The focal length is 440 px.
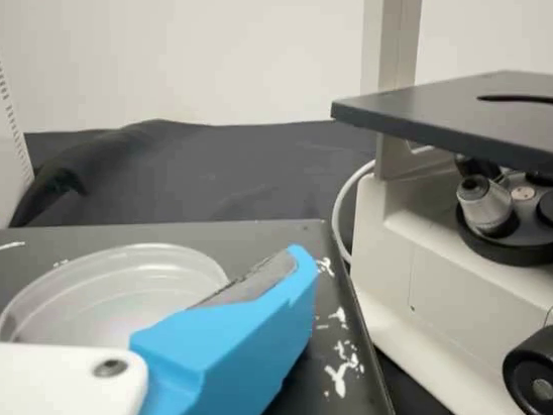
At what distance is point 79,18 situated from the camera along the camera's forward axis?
1206 millimetres

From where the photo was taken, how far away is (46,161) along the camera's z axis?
2.442 feet

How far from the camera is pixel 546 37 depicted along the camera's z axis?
1001 millimetres

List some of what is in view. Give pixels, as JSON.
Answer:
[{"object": "clear petri dish", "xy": [101, 289]}]

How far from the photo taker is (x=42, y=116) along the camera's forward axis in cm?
133.9

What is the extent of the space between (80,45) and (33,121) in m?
0.291

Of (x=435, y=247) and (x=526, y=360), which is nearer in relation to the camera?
(x=526, y=360)

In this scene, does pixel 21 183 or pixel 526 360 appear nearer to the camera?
pixel 526 360

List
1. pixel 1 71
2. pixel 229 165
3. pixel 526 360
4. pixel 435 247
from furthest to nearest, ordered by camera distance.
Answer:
pixel 229 165
pixel 1 71
pixel 435 247
pixel 526 360

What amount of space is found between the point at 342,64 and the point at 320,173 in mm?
535

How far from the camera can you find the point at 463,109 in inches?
10.12

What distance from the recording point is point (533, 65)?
1047mm

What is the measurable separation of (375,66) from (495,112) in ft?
0.449

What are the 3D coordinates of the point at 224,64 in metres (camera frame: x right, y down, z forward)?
(-0.145, -0.400, 1.225)

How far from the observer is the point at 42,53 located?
125.2cm

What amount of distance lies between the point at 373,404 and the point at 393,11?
0.300 meters

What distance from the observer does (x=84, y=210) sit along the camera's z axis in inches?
26.54

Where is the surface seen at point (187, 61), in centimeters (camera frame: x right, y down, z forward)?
(-25.0, -41.0, 123.1)
